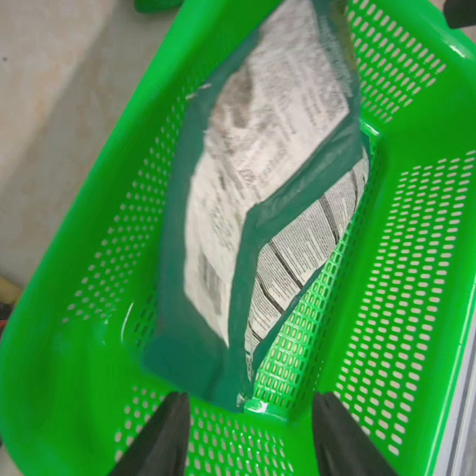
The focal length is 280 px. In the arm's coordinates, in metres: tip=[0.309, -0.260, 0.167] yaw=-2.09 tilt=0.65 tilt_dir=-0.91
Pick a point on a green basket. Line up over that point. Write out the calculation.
Green basket: at (370, 342)
Going straight down, the gripper lands at: (195, 328)
Offset right in the image: about 0.149 m
Offset up in the image: about -0.014 m
Image right, in the arm's axes = (cos(yaw), sin(yaw)) = (cos(-2.09), sin(-2.09)) = (-0.496, -0.868)
Image up, in the arm's axes = (-sin(yaw), cos(yaw)) = (0.868, -0.496)
Move = offset right * image right + offset up * image up = 0.149 * (-0.496, -0.868) + (-0.014) * (0.868, -0.496) = (-0.086, -0.122) m
New position = tip + move = (0.309, -0.260) + (-0.086, -0.122) = (0.223, -0.382) m
Length of the move = sqrt((-0.086)^2 + (-0.122)^2) = 0.149 m
Lined up before the move (within 0.02 m)? 0.149 >= 0.02, so no
